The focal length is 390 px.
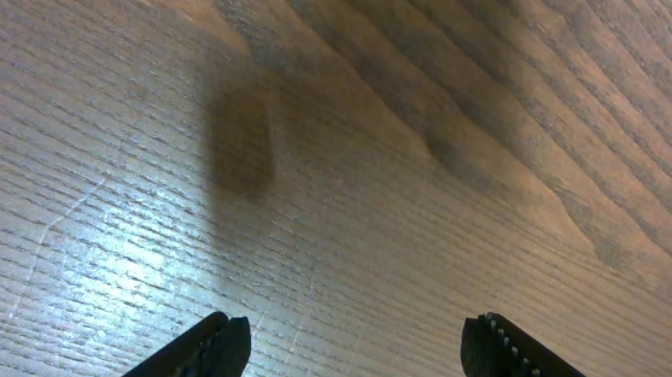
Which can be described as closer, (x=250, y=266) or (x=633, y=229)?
(x=250, y=266)

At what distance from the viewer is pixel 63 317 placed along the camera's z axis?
127mm

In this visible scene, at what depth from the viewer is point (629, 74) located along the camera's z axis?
0.152 m

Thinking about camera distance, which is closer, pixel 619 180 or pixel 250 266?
pixel 250 266

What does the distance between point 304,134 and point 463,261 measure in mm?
80

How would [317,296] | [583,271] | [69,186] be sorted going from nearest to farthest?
1. [69,186]
2. [317,296]
3. [583,271]

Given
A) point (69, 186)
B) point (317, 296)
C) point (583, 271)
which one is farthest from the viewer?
point (583, 271)

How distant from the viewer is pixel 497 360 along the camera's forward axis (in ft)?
0.271

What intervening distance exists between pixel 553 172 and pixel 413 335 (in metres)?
0.086

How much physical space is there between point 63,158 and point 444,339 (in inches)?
5.85

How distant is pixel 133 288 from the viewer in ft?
0.424

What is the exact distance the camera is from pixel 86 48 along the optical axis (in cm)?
11.4

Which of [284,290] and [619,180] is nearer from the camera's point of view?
[284,290]

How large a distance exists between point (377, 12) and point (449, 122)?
0.045 m

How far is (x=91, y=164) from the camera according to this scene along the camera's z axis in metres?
0.120

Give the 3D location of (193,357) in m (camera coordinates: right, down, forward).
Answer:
(-0.028, 0.033, 0.076)

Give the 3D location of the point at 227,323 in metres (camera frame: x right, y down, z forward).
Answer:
(-0.026, 0.033, 0.096)

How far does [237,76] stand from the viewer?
123 millimetres

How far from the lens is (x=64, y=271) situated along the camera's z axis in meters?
0.124

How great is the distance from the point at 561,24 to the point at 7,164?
18.7 centimetres

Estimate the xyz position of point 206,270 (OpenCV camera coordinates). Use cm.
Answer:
(-4.3, 2.8, 13.3)

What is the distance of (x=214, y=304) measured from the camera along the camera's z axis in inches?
5.34

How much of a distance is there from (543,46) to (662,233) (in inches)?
4.26
